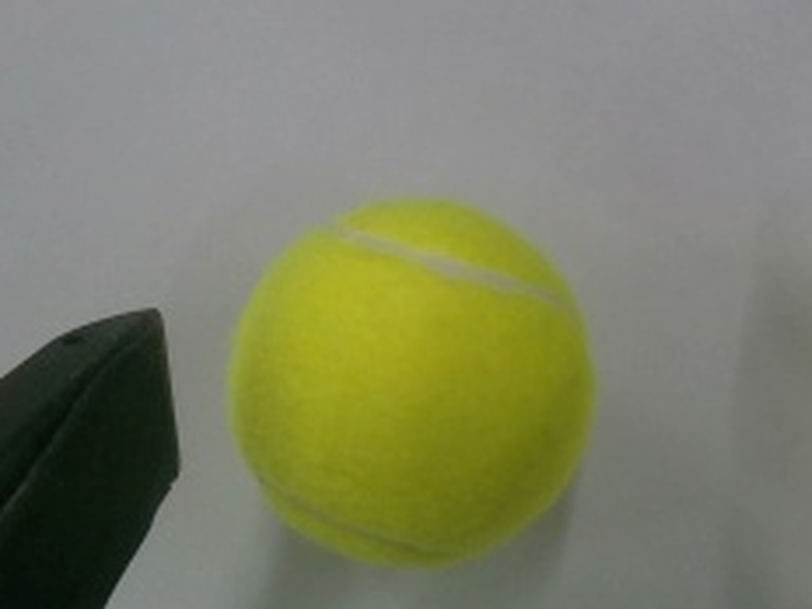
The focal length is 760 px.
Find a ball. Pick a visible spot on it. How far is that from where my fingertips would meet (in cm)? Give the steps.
Where the fingertips would meet: pixel (506, 341), depth ≈ 11.4 cm
Ball: pixel (414, 379), depth ≈ 11.3 cm
Ahead = object depth - fingertip depth = 11.3 - 11.4 = -0.1 cm
Right of the fingertips ≈ -1.4 cm
Down from the fingertips ≈ 0.6 cm
Distance = √(ahead² + right² + down²) = √((-0.1)² + (-1.4)² + 0.6²) = 1.5 cm
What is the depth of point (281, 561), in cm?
15.8
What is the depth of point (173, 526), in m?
0.159
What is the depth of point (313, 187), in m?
0.194
